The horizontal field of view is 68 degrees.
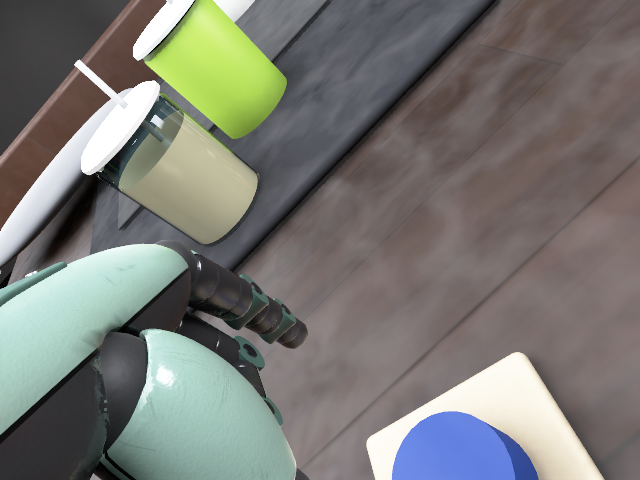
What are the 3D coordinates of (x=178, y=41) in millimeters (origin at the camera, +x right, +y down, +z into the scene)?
(-142, -199, 475)

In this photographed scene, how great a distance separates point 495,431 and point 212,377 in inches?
5.40

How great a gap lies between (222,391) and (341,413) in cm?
21.0

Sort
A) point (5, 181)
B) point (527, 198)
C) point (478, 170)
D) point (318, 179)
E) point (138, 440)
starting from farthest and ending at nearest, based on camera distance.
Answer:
point (5, 181) → point (318, 179) → point (478, 170) → point (527, 198) → point (138, 440)

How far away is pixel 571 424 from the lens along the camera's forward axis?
19.3 centimetres

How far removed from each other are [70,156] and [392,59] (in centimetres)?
70.3

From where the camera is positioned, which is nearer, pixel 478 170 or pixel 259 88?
pixel 478 170

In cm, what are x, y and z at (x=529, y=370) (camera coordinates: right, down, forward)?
(9.2, 5.7, 20.7)

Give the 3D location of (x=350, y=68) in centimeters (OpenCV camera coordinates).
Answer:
(3.0, -17.0, 46.9)

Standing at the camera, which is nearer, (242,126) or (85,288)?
(85,288)

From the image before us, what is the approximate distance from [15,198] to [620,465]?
132.1 cm

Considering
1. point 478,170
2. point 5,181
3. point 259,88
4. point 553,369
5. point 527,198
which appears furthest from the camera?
point 5,181

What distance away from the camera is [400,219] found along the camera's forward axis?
326 millimetres

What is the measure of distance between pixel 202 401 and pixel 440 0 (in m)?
0.44

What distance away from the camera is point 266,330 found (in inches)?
6.40

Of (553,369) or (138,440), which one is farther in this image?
(553,369)

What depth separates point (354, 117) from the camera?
0.41 m

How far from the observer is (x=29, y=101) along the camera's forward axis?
2059 mm

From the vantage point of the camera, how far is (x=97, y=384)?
0.07 m

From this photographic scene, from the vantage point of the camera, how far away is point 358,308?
30.7 cm

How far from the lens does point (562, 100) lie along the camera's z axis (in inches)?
11.36

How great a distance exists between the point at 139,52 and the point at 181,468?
0.50 metres

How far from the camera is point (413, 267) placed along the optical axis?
295 mm
